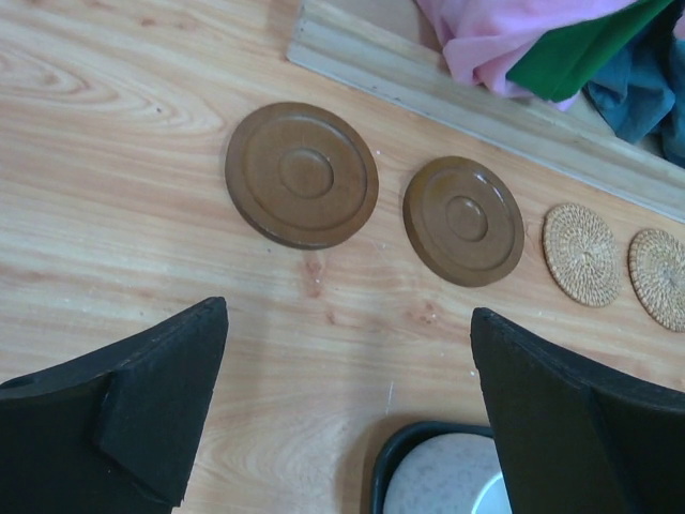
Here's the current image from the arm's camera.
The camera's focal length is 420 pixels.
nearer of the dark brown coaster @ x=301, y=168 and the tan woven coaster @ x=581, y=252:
dark brown coaster
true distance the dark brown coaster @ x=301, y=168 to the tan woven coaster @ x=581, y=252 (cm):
26.7
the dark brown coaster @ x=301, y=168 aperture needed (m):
0.108
